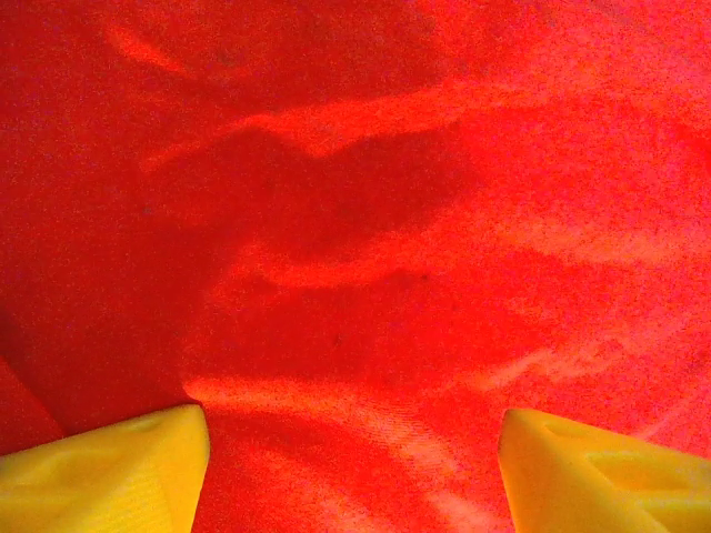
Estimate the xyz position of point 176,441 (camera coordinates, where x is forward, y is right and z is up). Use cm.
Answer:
(8.0, -3.2, -3.1)

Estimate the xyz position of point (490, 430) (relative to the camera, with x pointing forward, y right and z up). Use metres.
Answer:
(0.113, 0.037, -0.042)

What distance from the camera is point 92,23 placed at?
2.98 inches

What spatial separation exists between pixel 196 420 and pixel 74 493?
0.029 meters

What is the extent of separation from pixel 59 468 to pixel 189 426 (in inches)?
0.87

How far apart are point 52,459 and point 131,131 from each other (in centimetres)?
5.8

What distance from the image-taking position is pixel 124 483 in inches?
2.48

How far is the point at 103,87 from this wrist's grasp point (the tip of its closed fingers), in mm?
83

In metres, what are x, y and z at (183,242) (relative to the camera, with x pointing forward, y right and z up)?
(0.087, -0.033, 0.006)

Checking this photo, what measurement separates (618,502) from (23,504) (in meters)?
0.080

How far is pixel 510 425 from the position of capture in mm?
89

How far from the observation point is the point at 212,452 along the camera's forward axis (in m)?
0.093

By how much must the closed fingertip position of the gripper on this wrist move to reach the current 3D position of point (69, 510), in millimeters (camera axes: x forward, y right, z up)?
(-38, -37, 3)

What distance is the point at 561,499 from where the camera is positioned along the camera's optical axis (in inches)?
2.69

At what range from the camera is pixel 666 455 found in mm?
70

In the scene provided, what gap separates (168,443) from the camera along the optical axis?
77mm

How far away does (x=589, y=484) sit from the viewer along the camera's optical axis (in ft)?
0.204

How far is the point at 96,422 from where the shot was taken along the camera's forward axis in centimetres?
8.2

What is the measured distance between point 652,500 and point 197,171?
9.2cm

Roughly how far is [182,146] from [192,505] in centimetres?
7.3

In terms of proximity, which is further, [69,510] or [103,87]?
[103,87]
